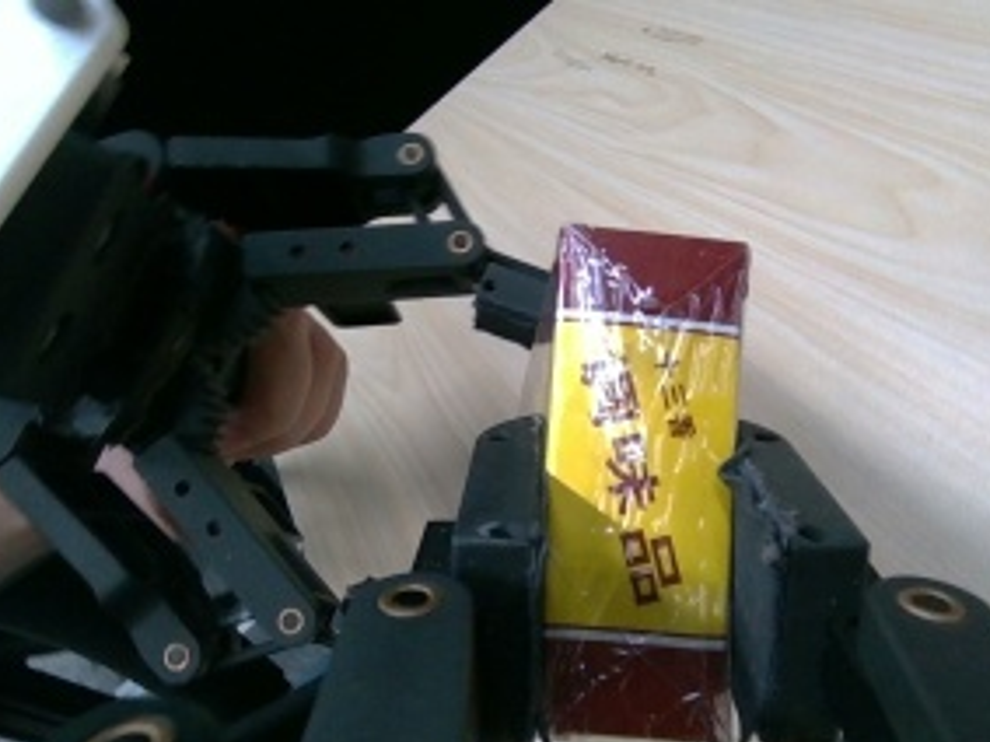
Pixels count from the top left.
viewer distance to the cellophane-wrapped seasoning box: 9.4 cm
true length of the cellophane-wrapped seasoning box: 6.0 cm
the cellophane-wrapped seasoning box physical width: 2.1 cm
